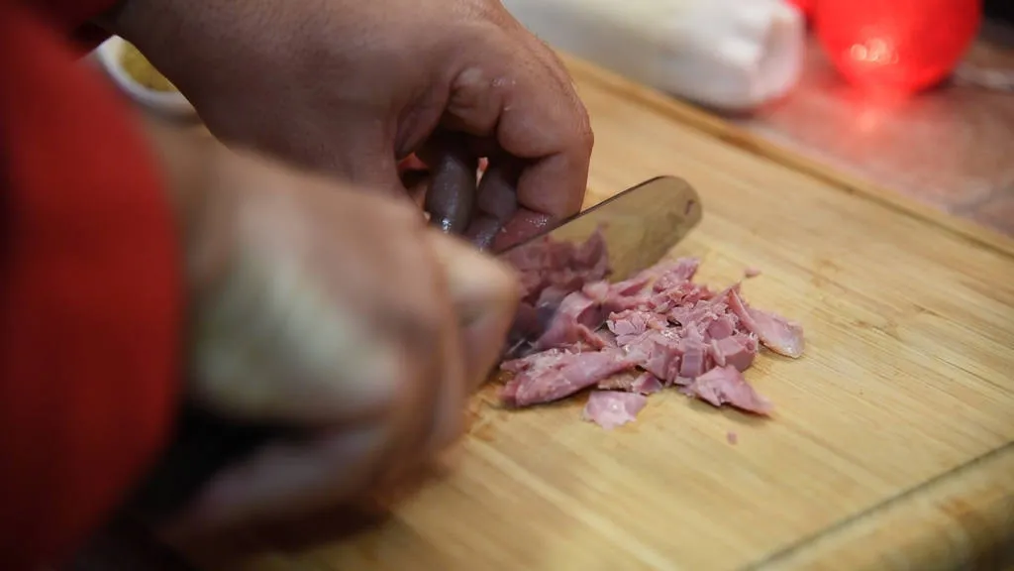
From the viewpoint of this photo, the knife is 72 centimetres away.
